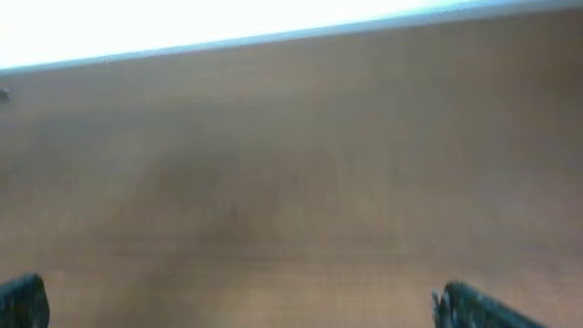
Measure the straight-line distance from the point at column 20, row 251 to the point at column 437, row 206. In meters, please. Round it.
0.46 meters.
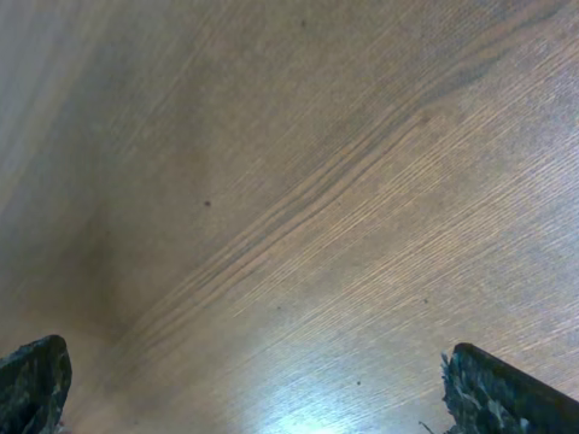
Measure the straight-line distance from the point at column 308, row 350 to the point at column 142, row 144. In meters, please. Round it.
0.26 meters.
